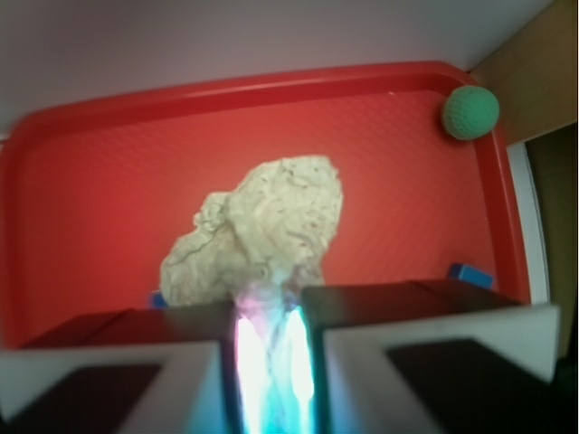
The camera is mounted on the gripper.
Q1. the depth at the red tray at (109, 146), in inches? No need to be exact. Format: JSON
A1. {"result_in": 9}

Q2. how far apart the surface at (29, 247) and the surface at (216, 121)
Report lengths in inches. No need to be exact. Format: JSON
A2. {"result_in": 7}

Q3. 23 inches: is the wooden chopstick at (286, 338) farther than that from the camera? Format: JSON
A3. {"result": null}

Q4. How far is the surface at (154, 257) from where the picture was taken, in inches? No need to be exact. Format: JSON
A4. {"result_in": 9}

